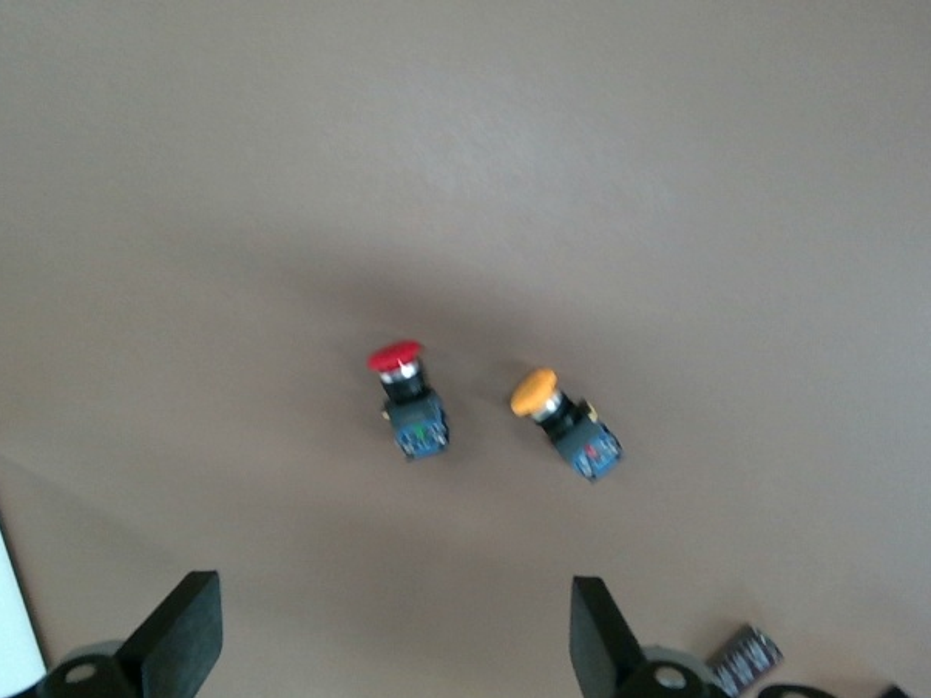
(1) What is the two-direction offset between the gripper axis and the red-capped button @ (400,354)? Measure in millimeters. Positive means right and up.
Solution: [-14, 44]
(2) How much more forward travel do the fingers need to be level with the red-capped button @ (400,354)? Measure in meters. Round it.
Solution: 0.25
